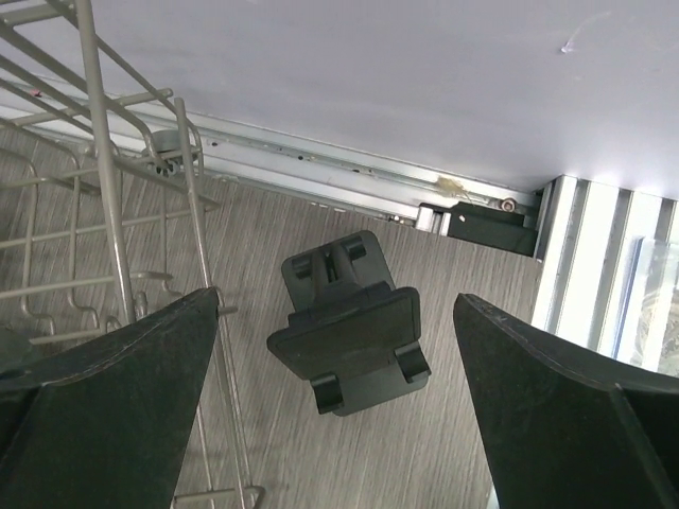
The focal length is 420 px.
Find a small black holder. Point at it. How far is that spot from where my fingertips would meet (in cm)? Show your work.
Where the fingertips would meet: pixel (333, 304), depth ≈ 14.9 cm
Small black holder: pixel (349, 334), depth ≈ 18.8 cm
Ahead = object depth − fingertip depth = 18.8 − 14.9 = 3.9 cm
Right of the fingertips ≈ 0.7 cm
Down from the fingertips ≈ 1.8 cm
Straight-line distance = √(ahead² + right² + down²) = √(3.9² + 0.7² + 1.8²) = 4.4 cm
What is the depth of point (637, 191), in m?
0.291
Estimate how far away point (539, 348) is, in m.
0.091
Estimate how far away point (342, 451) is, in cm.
28.6
